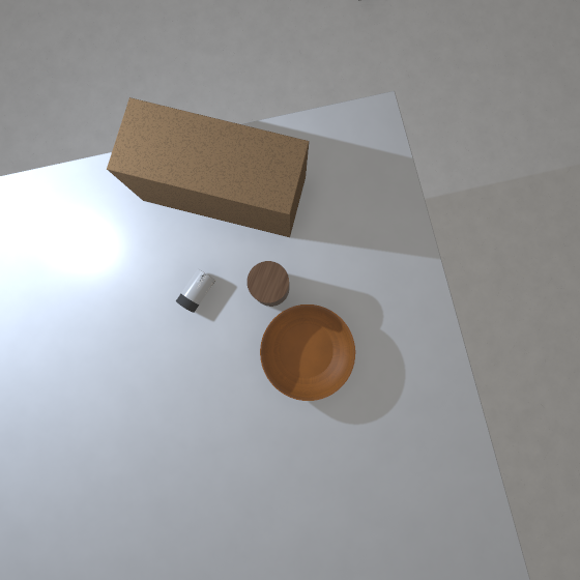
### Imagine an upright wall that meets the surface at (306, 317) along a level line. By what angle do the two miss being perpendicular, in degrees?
34°

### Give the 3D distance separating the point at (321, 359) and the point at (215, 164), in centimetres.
32.3 cm

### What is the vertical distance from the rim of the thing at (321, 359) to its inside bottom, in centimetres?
3.7 cm

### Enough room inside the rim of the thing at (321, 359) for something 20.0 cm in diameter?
no

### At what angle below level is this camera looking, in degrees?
84°

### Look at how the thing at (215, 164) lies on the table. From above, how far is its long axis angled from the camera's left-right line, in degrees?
14°

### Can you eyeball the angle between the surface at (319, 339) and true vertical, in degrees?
90°

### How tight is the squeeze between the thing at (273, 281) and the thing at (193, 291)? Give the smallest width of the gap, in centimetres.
5.7 cm

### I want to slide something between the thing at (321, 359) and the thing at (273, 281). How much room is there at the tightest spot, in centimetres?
1.4 cm

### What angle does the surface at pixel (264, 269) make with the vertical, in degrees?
90°

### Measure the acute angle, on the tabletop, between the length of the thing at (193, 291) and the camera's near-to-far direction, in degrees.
34°

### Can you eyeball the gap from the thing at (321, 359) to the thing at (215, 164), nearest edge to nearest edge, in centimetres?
11.3 cm

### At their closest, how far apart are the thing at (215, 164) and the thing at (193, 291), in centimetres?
8.8 cm

